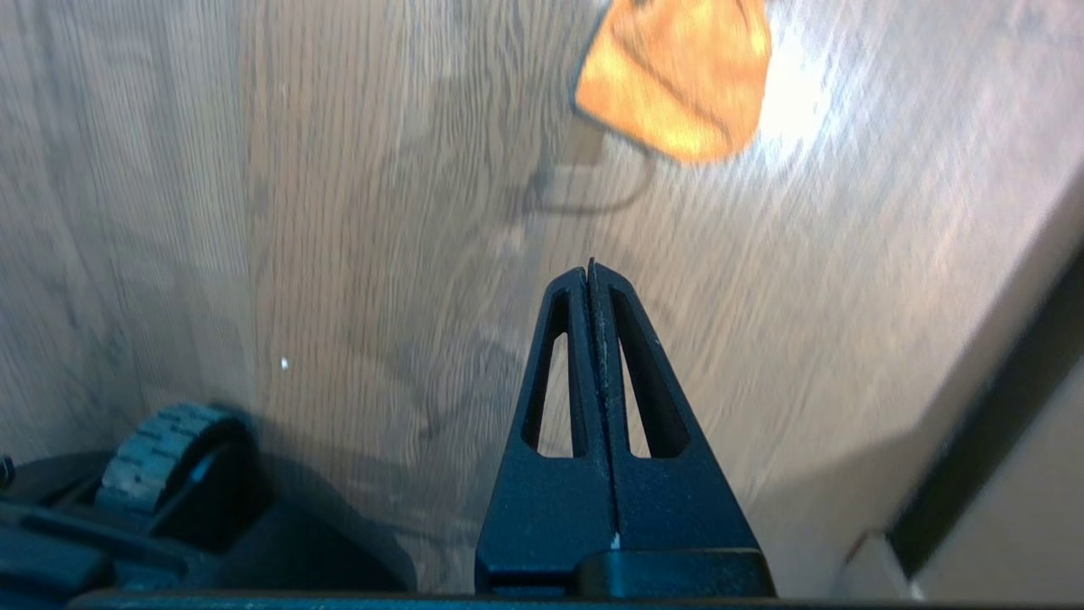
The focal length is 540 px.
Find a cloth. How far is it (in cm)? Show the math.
Location: (677, 77)
Edges: (577, 81), (765, 81)
Size in the image = 765 − 577 = 188 px
Real size ≈ 12.7 cm
Distance from the camera = focal length × real size / size in the image = 540 × 12.7 / 188 = 36.5 cm
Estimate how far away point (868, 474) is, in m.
0.498
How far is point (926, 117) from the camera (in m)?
0.377
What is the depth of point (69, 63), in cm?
43.2
